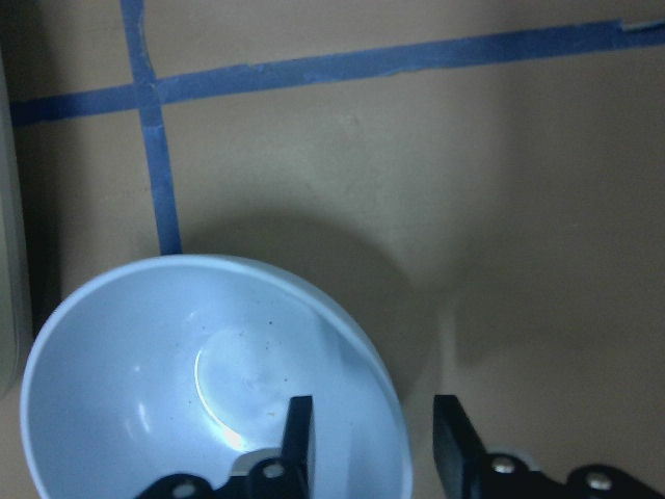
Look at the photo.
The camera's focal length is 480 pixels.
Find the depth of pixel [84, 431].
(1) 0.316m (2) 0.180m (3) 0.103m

2

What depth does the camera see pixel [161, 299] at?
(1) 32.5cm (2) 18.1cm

2

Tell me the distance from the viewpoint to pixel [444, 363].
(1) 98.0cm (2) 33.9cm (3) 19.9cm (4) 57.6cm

3

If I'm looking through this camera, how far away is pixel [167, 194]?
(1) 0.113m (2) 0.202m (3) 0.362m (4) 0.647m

2

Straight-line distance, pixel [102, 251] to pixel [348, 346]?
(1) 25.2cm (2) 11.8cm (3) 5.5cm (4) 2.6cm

2

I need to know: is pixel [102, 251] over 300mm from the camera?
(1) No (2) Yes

1

